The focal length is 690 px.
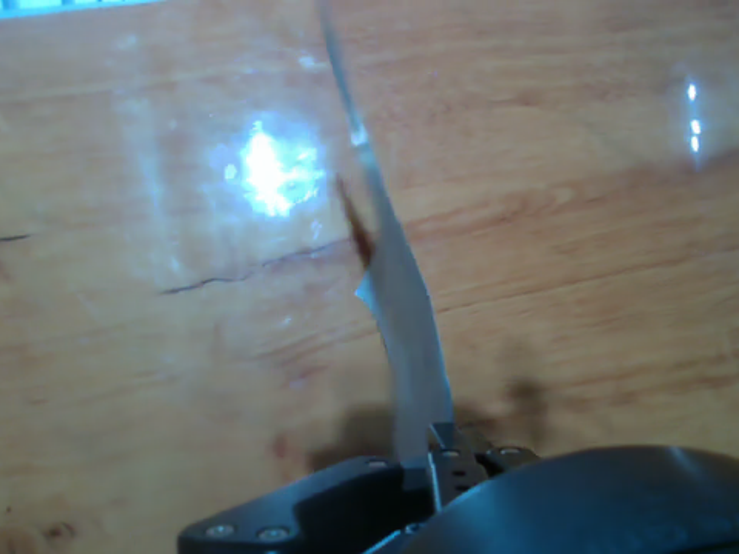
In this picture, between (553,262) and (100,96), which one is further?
(553,262)

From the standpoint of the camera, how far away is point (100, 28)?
0.53 m

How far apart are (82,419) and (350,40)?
14.26 inches

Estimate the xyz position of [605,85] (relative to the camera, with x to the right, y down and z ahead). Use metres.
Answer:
(0.189, -0.154, 0.571)

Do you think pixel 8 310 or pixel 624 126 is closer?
pixel 8 310

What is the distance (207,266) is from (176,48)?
0.17 m

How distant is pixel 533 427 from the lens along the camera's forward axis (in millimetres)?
568

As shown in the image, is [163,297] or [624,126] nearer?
[163,297]

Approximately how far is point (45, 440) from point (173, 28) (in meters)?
0.33

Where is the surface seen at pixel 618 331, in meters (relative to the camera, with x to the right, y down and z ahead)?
(0.200, 0.044, 0.574)

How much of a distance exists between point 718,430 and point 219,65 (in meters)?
0.50

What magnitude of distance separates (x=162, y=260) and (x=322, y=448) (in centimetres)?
19.5

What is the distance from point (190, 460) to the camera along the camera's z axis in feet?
1.77

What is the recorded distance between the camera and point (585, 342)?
1.876ft

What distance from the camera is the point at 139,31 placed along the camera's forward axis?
0.53 metres

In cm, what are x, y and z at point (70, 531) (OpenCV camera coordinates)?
(-23.2, 19.7, 53.0)

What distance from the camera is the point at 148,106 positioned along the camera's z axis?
21.02 inches

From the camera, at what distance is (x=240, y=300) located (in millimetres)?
543

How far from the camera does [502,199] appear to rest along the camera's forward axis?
1.849 feet

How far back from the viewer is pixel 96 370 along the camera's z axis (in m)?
0.53

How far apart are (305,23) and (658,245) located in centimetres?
33.3
